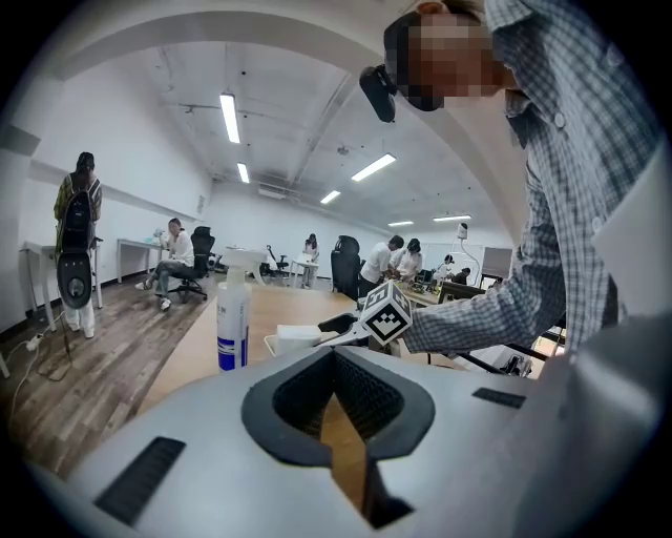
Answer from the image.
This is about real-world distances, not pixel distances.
[INFO] the spot at (335, 216) distance from the spot at (428, 225): 3.65 meters
[INFO] depth of the spot at (252, 280): 4.07 meters
[INFO] the spot at (428, 225) camera depth: 5.33 meters
[INFO] the spot at (328, 222) distance to camera: 6.12 meters
[INFO] distance camera to the spot at (406, 132): 2.25 meters
